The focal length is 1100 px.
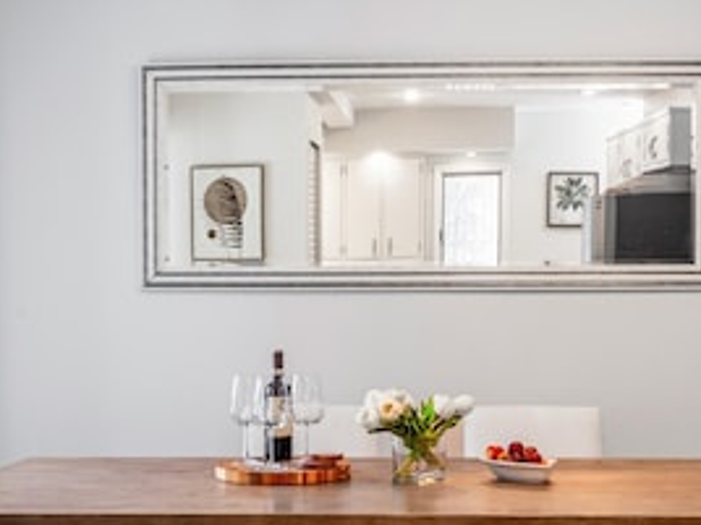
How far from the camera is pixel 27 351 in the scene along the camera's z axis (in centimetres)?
399

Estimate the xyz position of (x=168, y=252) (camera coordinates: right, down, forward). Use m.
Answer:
(-0.63, -0.03, 3.93)

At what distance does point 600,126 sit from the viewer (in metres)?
3.79

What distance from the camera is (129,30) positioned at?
4.00m

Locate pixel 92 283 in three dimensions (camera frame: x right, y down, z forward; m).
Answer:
(-0.90, 0.08, 3.97)

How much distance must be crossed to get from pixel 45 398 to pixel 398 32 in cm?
179

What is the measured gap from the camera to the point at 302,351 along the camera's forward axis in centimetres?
389

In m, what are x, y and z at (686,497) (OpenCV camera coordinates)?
(0.76, 0.53, 2.40)

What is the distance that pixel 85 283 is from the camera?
398 centimetres

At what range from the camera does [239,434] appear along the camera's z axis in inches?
152

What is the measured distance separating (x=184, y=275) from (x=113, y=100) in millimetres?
668

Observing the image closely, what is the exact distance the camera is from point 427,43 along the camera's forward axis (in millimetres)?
3865

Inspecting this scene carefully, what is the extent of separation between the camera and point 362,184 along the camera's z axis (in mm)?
3841

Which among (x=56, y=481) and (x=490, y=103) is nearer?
(x=56, y=481)

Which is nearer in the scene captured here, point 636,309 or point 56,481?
point 56,481

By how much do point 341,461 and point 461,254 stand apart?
4.00 feet

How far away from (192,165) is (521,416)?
4.82 feet

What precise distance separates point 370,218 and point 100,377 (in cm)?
111

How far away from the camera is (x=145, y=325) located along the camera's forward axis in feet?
13.0

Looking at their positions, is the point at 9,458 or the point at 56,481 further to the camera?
the point at 9,458

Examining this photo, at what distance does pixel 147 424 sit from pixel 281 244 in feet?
2.60
